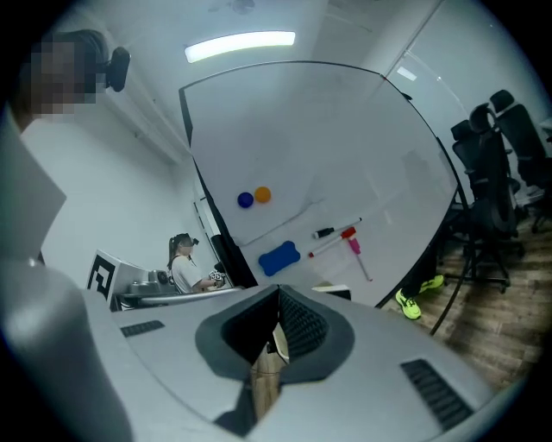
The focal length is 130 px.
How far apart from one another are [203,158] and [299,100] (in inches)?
12.56

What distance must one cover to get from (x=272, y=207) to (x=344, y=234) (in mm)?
152

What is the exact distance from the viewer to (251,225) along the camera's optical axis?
0.777ft

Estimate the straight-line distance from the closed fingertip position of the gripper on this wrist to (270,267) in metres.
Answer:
0.117

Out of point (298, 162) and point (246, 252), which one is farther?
point (298, 162)

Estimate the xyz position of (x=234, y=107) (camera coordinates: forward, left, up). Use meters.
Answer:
(0.277, 0.117, 0.307)

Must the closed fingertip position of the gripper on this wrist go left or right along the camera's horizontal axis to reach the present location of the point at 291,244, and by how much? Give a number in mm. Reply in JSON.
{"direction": "right", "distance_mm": 33}

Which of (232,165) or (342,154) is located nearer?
(232,165)

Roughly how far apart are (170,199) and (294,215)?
2728 mm

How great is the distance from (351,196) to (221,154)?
299mm

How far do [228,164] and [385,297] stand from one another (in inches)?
18.81

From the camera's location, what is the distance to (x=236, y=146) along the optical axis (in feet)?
0.845

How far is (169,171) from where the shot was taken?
224.8 cm

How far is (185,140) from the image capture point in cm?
201.0

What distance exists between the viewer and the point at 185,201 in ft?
7.580

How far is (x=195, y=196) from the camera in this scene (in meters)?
2.339

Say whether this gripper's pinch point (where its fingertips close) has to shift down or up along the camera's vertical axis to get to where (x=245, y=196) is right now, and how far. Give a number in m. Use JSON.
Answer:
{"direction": "up", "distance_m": 0.100}

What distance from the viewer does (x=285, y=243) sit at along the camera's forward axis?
0.757 ft

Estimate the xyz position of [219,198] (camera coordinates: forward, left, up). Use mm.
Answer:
(239, 113, 45)

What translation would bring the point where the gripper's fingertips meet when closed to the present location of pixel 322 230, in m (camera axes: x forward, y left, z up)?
(0.135, -0.092, 0.036)

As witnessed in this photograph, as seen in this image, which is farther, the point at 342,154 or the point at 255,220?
the point at 342,154

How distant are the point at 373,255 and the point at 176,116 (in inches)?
117.23

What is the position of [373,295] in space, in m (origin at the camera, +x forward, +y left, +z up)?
(0.238, -0.220, -0.172)

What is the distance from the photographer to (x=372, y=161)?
28.6 cm

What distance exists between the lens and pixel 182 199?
90.91 inches
